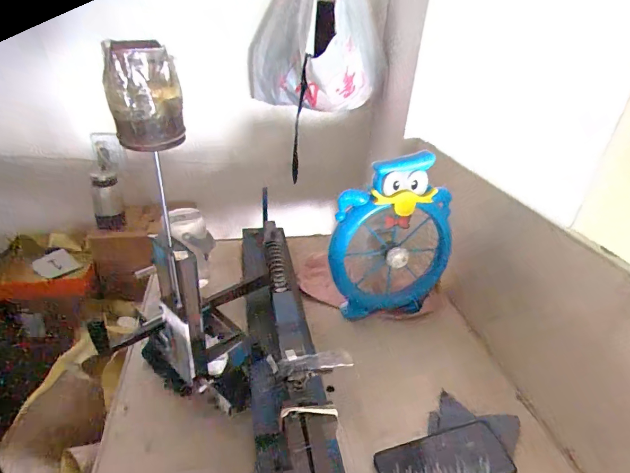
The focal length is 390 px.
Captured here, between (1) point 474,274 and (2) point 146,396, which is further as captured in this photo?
(1) point 474,274

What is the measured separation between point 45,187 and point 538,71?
59.66 inches

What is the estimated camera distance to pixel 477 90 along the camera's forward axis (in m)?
1.081

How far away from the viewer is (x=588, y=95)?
127.4 cm

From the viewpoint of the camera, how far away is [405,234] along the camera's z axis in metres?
0.721

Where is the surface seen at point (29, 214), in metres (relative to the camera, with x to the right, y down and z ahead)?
(-0.895, -0.069, 1.231)

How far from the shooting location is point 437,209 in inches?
27.97

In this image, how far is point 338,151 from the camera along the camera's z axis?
4.509ft

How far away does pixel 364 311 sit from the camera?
0.773 meters

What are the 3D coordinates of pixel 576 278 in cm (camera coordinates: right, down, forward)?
(40.8, 6.6, 61.2)

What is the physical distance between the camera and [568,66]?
3.985 ft

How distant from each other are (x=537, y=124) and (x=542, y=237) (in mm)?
758

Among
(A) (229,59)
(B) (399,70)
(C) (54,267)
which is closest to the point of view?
(A) (229,59)

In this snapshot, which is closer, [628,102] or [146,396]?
[146,396]

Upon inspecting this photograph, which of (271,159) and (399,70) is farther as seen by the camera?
(271,159)

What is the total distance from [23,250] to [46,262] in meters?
0.082

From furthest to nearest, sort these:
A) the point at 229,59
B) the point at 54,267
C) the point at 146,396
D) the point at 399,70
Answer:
the point at 54,267 > the point at 399,70 > the point at 229,59 > the point at 146,396

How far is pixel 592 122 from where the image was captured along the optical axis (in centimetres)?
131.2

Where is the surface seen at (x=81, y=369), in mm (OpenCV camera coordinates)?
(-392, 224, 660)

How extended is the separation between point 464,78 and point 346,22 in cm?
40.7

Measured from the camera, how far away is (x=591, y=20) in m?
1.152

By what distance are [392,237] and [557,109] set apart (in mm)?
907

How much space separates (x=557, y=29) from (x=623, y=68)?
35.3cm
